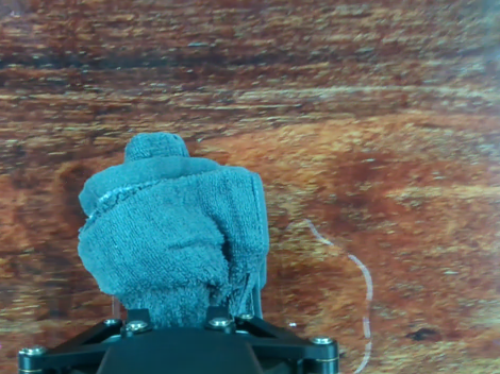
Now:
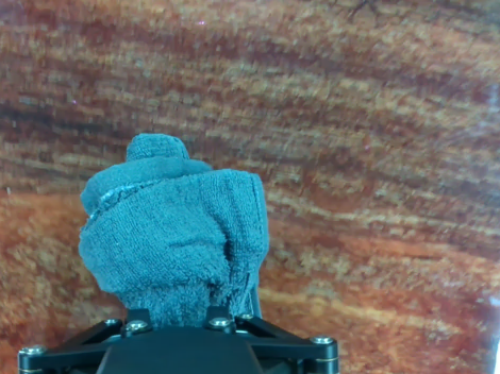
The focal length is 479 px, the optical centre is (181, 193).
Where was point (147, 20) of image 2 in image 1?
out of view
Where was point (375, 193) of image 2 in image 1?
out of view
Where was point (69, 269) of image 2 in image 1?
[277, 206]
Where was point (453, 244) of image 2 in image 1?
out of view
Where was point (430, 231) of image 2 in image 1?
out of view
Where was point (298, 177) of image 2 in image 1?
[480, 69]
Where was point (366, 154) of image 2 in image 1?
out of view
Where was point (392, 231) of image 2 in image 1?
out of view
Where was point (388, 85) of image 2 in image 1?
out of view
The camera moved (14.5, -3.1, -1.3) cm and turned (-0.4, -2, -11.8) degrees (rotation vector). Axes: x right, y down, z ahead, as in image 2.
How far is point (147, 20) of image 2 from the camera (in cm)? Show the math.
Same point in image 1: out of view, so can't triangulate
Estimated depth ≈ 33.3 cm
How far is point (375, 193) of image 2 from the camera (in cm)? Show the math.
Same point in image 1: out of view, so can't triangulate
Estimated depth ≈ 32.6 cm
